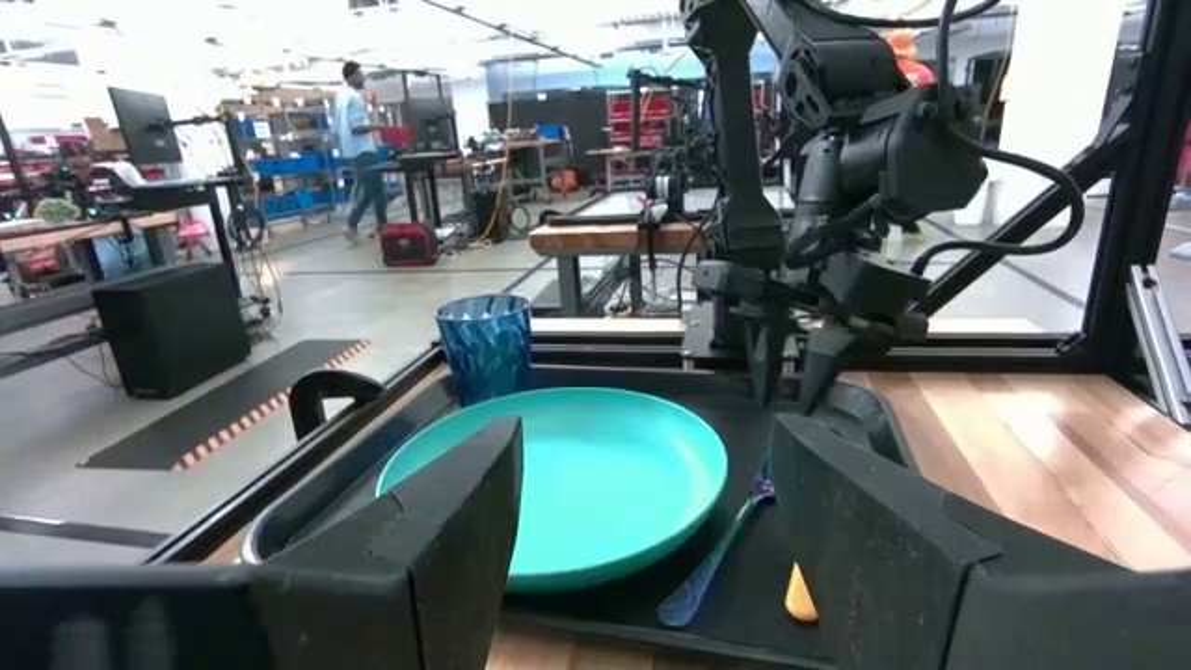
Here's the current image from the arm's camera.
If the dark-blue cup at column 486, row 319 is towed to the right on screen, is it being pulled toward the fork at column 680, row 605?
Answer:
Yes.
Were the photo printed and hung upside down on a wall, which of the fork at column 680, row 605 or the dark-blue cup at column 486, row 319 would be seen nearer the floor?
Answer:
The dark-blue cup.
After mirroring the image horizontally, which of the two has the larger x coordinate, the fork at column 680, row 605 or the dark-blue cup at column 486, row 319?
Answer:
The dark-blue cup.
